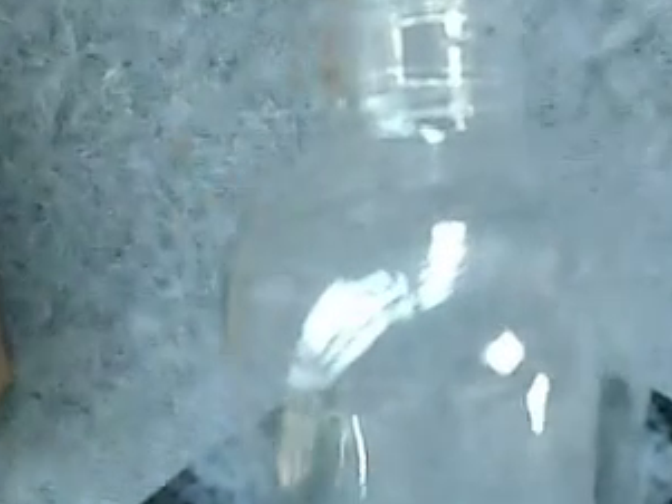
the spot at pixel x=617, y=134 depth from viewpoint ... 7.8 inches
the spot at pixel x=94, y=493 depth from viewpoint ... 9.8 inches
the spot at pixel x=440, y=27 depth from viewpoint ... 7.6 inches
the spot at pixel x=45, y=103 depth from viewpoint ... 8.4 inches
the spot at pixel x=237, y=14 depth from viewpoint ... 7.9 inches
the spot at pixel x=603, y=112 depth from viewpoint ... 7.8 inches
